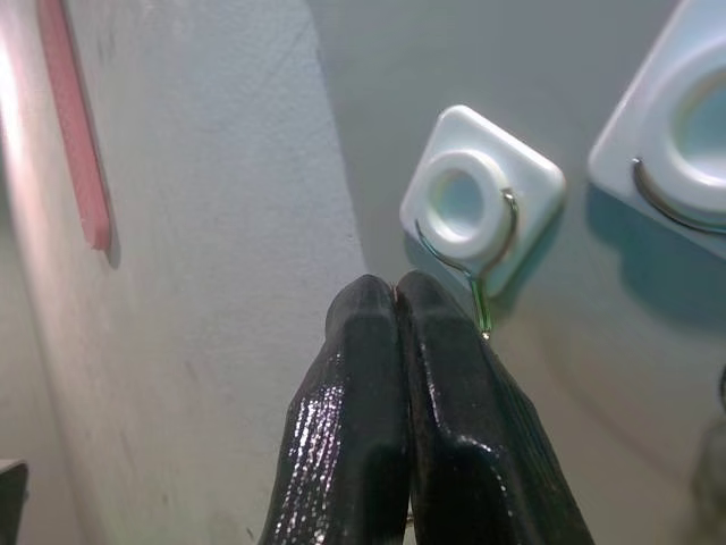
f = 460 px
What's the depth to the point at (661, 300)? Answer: About 0.093 metres from the camera.
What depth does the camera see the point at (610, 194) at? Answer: Its depth is about 0.095 metres.
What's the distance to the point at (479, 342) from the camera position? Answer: 0.073 metres.
